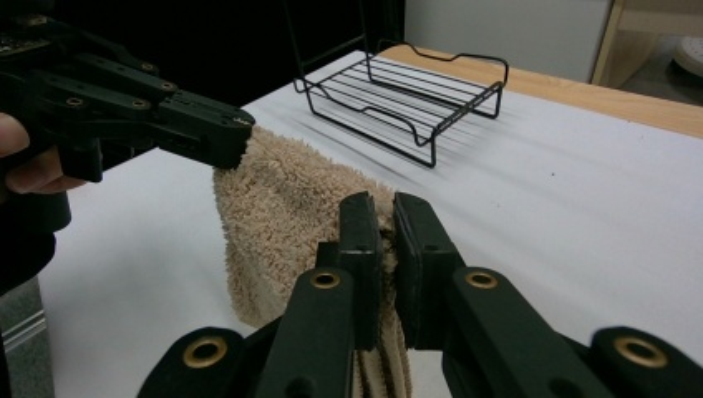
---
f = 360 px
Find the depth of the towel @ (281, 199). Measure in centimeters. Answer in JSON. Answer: {"value_cm": 15.5}
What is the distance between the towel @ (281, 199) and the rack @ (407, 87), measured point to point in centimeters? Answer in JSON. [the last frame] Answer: {"value_cm": 37.2}
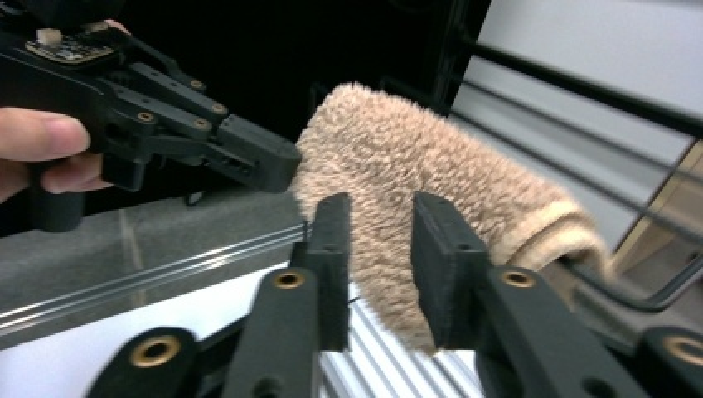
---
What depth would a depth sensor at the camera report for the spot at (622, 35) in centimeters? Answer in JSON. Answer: {"value_cm": 103.0}
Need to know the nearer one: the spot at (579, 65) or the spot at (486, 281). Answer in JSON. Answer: {"value": "spot at (486, 281)"}
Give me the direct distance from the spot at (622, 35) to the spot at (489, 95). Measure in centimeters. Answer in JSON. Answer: {"value_cm": 49.2}
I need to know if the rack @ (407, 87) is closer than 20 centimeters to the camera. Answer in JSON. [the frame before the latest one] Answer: {"value": false}
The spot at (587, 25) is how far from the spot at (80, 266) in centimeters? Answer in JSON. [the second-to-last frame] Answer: {"value_cm": 149.4}
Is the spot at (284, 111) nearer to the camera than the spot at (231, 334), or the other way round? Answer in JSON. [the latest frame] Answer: {"value": "spot at (231, 334)"}
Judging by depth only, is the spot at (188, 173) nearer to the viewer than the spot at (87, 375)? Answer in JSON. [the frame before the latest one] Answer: {"value": false}
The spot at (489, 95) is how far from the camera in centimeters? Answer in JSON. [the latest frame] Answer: {"value_cm": 147.2}
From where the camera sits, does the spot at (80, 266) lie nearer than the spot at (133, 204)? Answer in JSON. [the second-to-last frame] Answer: {"value": true}
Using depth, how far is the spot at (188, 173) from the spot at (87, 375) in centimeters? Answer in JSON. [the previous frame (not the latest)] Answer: {"value_cm": 22.7}
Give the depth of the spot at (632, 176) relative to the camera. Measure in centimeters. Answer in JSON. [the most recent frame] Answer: {"value_cm": 110.0}
